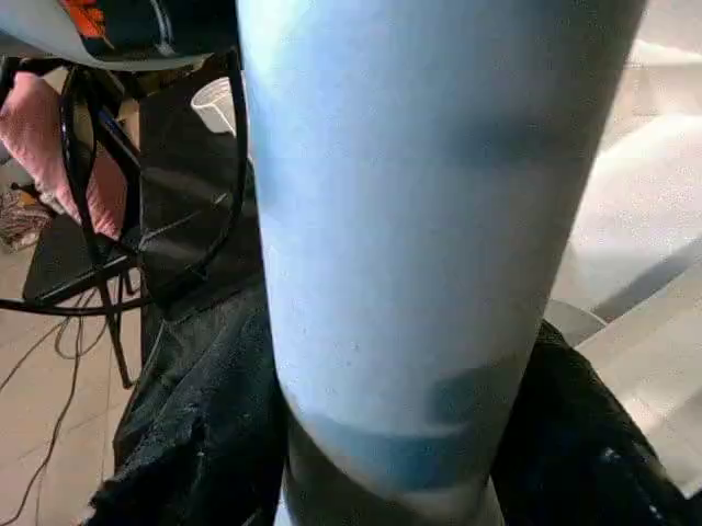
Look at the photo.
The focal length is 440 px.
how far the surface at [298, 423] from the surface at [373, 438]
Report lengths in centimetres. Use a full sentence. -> From the surface at [298, 423] to the surface at [373, 438] it is 1.4 centimeters.
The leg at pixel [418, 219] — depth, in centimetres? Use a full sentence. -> The z-distance from the camera to the leg at pixel [418, 219] is 4.8 centimeters.
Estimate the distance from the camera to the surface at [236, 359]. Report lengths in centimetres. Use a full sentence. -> The scene depth at the surface at [236, 359] is 7.2 centimeters.
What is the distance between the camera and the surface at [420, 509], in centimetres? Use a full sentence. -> The scene depth at the surface at [420, 509] is 7.5 centimeters.
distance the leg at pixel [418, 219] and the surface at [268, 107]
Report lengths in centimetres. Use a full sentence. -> Between the leg at pixel [418, 219] and the surface at [268, 107], the distance is 2.2 centimeters.
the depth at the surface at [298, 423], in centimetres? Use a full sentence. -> The z-distance from the camera to the surface at [298, 423] is 7.2 centimeters.
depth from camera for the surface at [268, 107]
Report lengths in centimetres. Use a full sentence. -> The distance between the lens and the surface at [268, 107] is 5.0 centimeters.
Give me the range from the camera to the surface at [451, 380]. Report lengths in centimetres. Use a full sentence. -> The surface at [451, 380] lies at roughly 6.0 centimeters from the camera.
